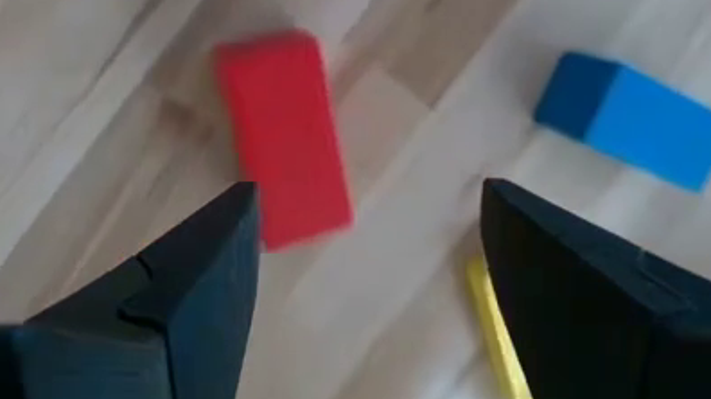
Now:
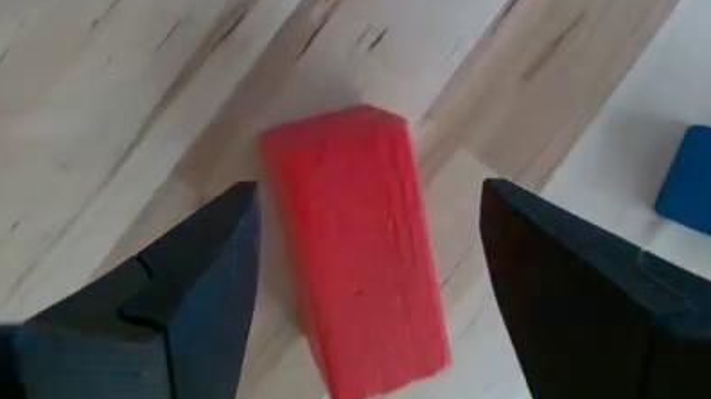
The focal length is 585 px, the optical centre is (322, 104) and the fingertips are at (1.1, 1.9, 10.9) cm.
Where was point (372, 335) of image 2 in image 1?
[293, 199]
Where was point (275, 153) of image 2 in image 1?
[224, 67]
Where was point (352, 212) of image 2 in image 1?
[283, 114]
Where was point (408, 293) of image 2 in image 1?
[323, 174]
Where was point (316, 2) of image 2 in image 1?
out of view
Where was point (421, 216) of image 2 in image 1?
[332, 113]
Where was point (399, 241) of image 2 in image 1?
[316, 132]
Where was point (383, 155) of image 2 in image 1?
[310, 72]
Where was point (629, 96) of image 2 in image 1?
[514, 25]
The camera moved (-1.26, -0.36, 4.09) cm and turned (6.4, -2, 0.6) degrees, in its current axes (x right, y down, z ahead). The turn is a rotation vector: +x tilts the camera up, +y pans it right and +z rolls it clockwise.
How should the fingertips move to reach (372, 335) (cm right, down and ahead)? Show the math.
In image 1: (293, 199)
Lens distortion: small
With the camera's turn undone = (293, 199) rotated by (-6.4, 2, -0.6) degrees = (314, 268)
Parallax in y = 268 − 335 = -67 px
Pixels from centre = 268 − 104 = 164 px
Depth = (focal length × move down − pixels from centre × move ahead) ÷ parallax = (585 × (-0.36) − 164 × 4.09) ÷ (-67) = (-210.6 − 670.76) ÷ (-67) = -881.36 ÷ (-67) = 13.2 cm
Right of the camera = (x − centre x) × depth ÷ focal length = (372 − 322) × 13.2 ÷ 585 = 1.1 cm
Down from the camera = (y − centre y) × depth ÷ focal length = (335 − 104) × 13.2 ÷ 585 = 5.2 cm
From the fingertips = (right, down, depth) − fingertips = (1.1, 5.2, 13.2) − (1.1, 1.9, 10.9) = (0.0, 3.3, 2.3) cm
Would the fingertips close on that exact spot? no
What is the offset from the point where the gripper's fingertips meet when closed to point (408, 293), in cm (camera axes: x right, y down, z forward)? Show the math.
In image 1: (323, 174)
Lens distortion: small
With the camera's turn undone = (323, 174) rotated by (-6.4, 2, -0.6) degrees = (345, 241)
Parallax in x = 345 − 408 = -63 px
Pixels from centre = 345 − 322 = 23 px
Depth = (focal length × move right − pixels from centre × move ahead) ÷ parallax = (585 × (-1.26) − 23 × 4.09) ÷ (-63) = (-737.1 − 94.07) ÷ (-63) = -831.17 ÷ (-63) = 13.2 cm
Right of the camera = (x − centre x) × depth ÷ focal length = (408 − 322) × 13.2 ÷ 585 = 1.9 cm
Down from the camera = (y − centre y) × depth ÷ focal length = (293 − 104) × 13.2 ÷ 585 = 4.3 cm
From the fingertips = (right, down, depth) − fingertips = (1.9, 4.3, 13.2) − (1.1, 1.9, 10.9) = (0.8, 2.4, 2.3) cm
Would the fingertips close on that exact spot? no
